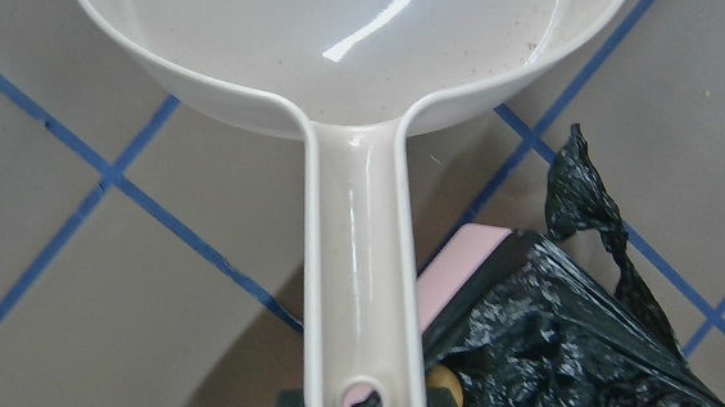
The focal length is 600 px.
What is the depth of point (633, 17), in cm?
47.2
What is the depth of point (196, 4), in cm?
23.9
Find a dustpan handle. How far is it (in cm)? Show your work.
Pixel: (361, 310)
Edge pixels: (306, 319), (416, 319)
Size in pixels = 416 - 306 = 110 px
Real size ~ 2.7 cm
Distance = focal length * real size / size in pixels = 600 * 2.7 / 110 = 14.7 cm
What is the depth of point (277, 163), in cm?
45.4
